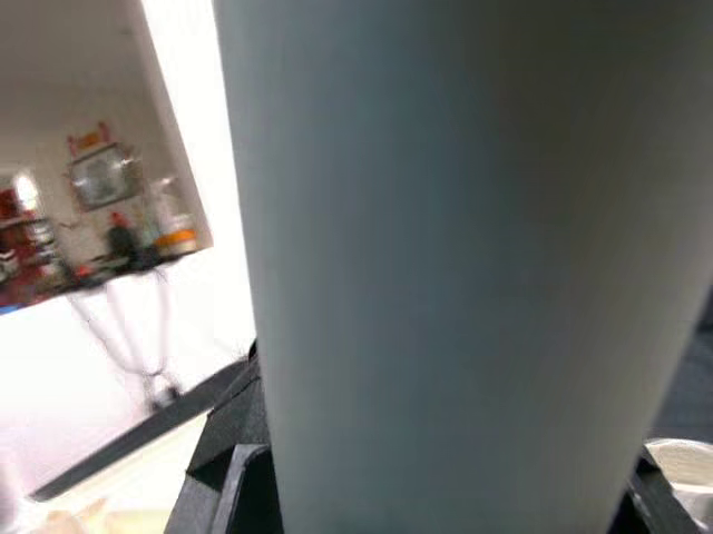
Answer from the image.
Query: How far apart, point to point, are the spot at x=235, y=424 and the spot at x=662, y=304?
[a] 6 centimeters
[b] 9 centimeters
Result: a
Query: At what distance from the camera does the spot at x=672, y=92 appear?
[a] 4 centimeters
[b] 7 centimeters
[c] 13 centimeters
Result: a
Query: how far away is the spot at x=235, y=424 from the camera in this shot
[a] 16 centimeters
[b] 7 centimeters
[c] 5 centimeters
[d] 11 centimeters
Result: b
